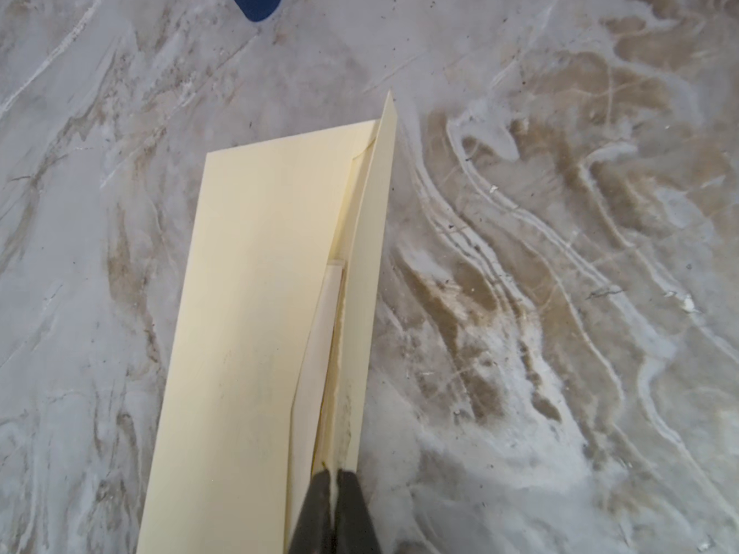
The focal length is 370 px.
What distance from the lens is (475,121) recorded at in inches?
5.80

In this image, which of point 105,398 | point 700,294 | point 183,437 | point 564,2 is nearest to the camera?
point 700,294

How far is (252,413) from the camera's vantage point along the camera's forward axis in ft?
0.509

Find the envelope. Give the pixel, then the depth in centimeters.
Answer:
(253, 310), 16.5 centimeters

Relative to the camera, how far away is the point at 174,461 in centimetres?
16.6

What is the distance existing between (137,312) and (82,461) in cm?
8.3

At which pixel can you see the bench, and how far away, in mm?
(618, 281), 123 mm

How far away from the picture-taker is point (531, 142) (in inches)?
5.48

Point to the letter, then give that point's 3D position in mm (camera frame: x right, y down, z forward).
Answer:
(320, 339), at (-21, 24, 148)

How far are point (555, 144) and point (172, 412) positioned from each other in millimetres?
196

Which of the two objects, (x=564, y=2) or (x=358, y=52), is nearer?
(x=564, y=2)

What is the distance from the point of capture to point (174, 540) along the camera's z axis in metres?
0.159

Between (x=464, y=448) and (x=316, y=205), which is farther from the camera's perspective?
(x=316, y=205)

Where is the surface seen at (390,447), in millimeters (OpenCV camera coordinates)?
(7, 59, 135)

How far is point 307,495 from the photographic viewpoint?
0.081 metres

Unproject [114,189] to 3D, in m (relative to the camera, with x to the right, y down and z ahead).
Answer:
(-0.159, -0.051, 0.218)

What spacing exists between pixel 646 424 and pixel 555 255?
53 millimetres

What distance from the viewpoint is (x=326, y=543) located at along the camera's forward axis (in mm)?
68

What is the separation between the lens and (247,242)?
17.3 cm
